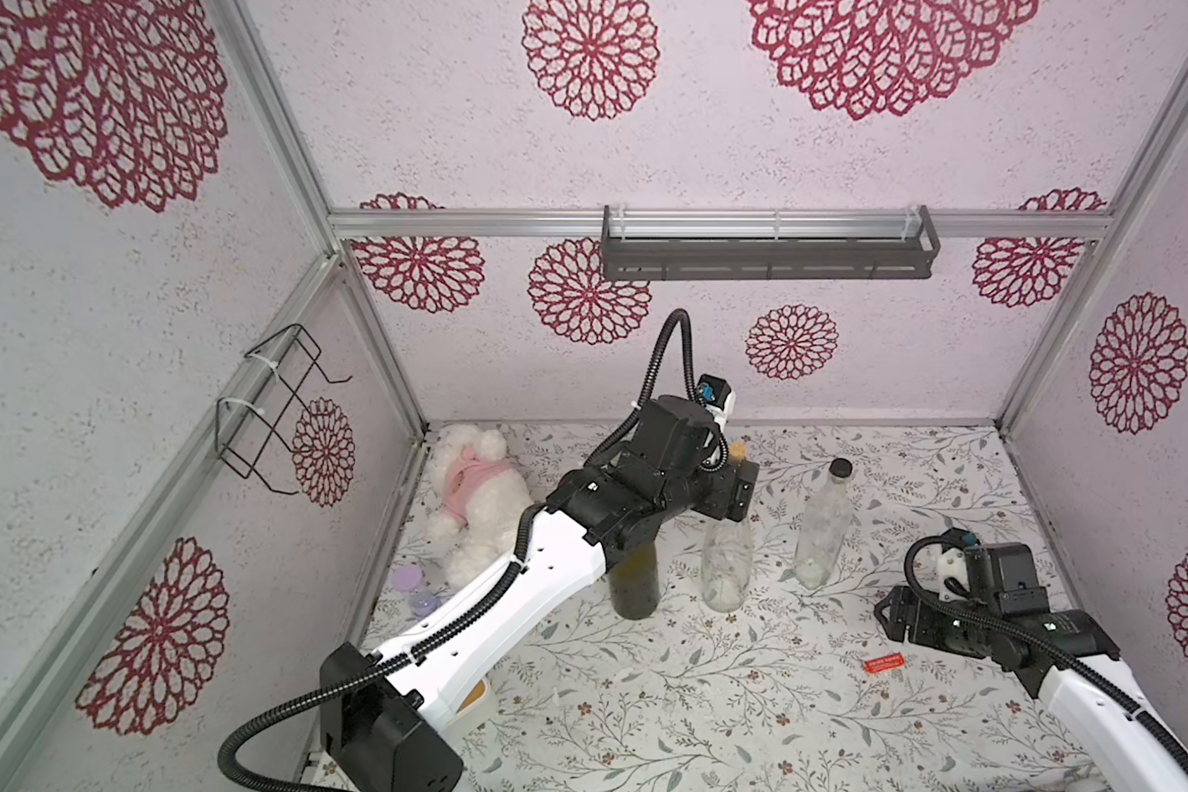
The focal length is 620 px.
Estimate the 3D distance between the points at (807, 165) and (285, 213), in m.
0.742
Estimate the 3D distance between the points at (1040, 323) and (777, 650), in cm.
75.0
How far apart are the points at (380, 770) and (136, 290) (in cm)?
56.8
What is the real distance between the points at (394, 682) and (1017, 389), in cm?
119.1
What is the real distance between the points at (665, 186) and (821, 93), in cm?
24.4
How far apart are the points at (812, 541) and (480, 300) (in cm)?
68.8
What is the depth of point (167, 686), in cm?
67.8
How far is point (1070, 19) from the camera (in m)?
0.767
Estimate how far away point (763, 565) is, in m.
1.030
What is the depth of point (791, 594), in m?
1.002
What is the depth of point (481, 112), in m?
0.841
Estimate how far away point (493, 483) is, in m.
1.024
